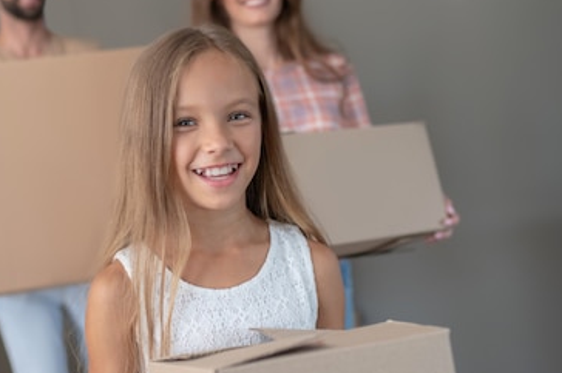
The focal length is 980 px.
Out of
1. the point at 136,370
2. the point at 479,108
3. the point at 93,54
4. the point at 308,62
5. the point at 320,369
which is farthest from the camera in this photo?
the point at 479,108

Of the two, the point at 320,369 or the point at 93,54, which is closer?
the point at 320,369

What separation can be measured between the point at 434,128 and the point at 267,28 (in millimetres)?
917

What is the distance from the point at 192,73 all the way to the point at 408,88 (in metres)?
1.78

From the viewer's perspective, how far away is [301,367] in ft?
2.61

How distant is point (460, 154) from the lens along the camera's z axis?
9.43 feet

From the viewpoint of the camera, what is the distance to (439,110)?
114 inches

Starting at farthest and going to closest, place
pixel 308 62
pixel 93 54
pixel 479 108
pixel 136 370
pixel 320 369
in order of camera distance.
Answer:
pixel 479 108
pixel 308 62
pixel 93 54
pixel 136 370
pixel 320 369

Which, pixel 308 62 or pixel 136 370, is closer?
pixel 136 370

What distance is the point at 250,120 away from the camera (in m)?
1.25

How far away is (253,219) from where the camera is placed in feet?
4.48

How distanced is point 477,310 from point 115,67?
1.57 metres

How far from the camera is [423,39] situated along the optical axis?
290 cm

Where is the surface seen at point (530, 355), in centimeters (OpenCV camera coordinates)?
(71, 48, 285)

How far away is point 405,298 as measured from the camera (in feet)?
9.82

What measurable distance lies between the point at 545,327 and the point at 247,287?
69.0 inches

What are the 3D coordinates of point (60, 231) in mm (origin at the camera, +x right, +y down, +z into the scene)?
(-385, 80, 1688)

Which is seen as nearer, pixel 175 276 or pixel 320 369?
pixel 320 369

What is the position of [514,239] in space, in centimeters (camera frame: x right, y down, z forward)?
(66, 15, 283)

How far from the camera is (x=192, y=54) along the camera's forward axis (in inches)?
48.7

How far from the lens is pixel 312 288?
4.36 ft

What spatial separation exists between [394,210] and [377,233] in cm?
6

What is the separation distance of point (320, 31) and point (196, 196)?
6.22ft
